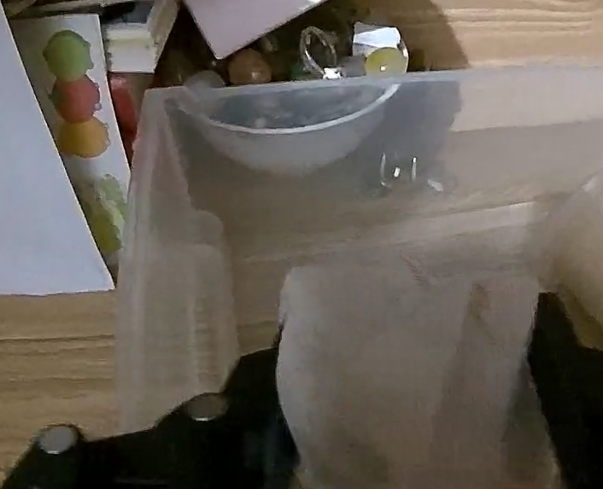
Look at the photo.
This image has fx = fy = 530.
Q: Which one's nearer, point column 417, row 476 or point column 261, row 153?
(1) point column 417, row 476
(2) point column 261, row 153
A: 1
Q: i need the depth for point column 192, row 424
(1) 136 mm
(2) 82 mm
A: 2
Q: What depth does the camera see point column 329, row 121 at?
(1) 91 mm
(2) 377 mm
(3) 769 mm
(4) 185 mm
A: 4
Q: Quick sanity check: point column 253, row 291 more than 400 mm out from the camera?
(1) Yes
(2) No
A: 2
